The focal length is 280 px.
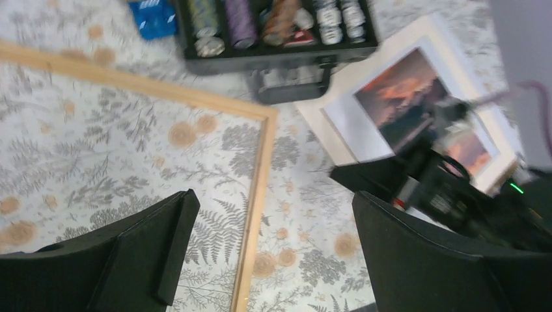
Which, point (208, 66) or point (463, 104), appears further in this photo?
point (208, 66)

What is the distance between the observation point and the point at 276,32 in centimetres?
40.2

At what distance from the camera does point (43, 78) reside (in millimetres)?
383

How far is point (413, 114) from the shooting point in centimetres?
55.2

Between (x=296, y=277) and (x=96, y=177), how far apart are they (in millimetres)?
336

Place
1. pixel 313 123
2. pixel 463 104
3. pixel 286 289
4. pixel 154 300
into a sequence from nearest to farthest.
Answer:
pixel 154 300
pixel 463 104
pixel 286 289
pixel 313 123

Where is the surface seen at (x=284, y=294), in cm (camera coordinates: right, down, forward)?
(1.1, 21.5, 44.3)

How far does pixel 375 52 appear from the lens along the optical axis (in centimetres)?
54.4

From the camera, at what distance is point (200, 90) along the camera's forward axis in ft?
1.455

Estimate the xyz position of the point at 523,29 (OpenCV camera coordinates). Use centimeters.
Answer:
(57.5, -30.3, 64.8)

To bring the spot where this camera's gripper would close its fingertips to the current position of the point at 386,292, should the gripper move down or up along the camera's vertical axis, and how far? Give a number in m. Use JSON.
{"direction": "down", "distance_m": 0.032}

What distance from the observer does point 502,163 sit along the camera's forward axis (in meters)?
0.610

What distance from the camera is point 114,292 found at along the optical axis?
0.076 metres

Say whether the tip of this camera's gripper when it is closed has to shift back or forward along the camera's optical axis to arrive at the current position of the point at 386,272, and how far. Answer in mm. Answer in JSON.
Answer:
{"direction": "back", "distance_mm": 44}

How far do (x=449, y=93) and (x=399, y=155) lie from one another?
0.363 meters

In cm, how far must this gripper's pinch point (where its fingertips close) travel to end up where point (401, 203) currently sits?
21.9

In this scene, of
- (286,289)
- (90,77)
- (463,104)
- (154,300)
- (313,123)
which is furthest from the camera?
(313,123)

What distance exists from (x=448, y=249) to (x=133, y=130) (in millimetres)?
428

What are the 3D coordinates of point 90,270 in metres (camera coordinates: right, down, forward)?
(-0.045, 0.026, 0.066)

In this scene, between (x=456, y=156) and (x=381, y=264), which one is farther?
(x=456, y=156)

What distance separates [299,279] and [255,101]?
0.992 feet

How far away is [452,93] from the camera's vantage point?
590 mm

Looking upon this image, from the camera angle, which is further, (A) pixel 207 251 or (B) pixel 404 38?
(B) pixel 404 38

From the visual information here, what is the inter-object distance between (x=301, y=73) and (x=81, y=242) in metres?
0.440

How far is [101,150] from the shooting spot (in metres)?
0.393

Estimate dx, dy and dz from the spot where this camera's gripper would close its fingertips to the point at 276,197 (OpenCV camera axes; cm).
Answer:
(0.1, 4.5, 30.9)

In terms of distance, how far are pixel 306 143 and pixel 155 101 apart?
25.2cm
